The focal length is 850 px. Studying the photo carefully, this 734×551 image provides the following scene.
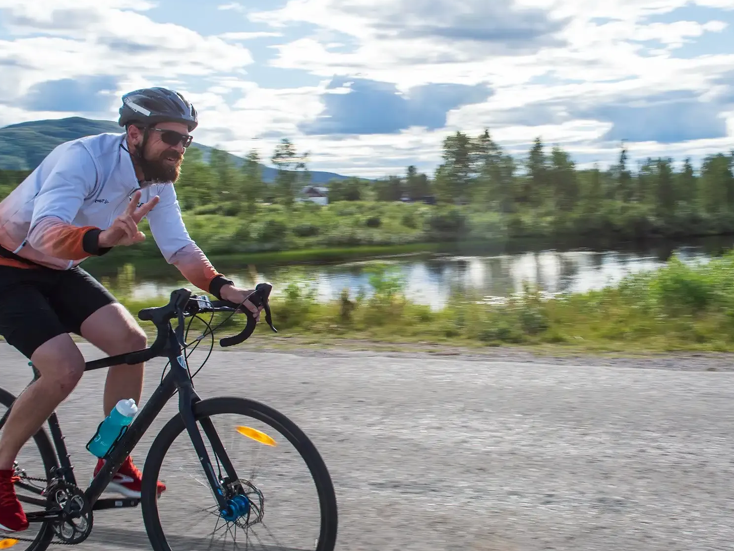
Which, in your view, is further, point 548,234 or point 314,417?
point 548,234

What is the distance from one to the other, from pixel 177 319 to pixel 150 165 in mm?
678

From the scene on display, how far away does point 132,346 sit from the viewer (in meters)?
3.30

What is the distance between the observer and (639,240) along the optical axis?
2315 inches

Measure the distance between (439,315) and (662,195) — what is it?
64.7 metres

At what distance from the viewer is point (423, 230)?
6225 cm

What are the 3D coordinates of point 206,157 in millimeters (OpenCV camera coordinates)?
(-13611, -10001, 73313)

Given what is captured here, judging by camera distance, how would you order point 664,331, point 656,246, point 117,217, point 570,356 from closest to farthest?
1. point 117,217
2. point 570,356
3. point 664,331
4. point 656,246

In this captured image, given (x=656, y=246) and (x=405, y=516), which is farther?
(x=656, y=246)

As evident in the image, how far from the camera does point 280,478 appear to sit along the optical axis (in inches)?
112

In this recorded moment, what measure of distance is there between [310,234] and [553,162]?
2606 cm

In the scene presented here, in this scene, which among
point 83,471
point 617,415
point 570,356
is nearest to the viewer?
point 83,471

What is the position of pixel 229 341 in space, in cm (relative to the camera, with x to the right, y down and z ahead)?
(-48, 23, 298)

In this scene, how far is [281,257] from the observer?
51149mm

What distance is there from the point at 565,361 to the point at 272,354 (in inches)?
119

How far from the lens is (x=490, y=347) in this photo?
9827mm

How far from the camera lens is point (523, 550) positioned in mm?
3474

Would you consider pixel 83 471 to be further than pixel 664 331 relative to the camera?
No

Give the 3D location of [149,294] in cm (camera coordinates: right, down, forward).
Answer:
(-586, 52, 2319)

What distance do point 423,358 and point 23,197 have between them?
224 inches

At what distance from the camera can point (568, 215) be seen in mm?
64512

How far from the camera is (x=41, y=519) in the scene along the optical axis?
3322 mm

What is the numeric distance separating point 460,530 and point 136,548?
4.60 ft
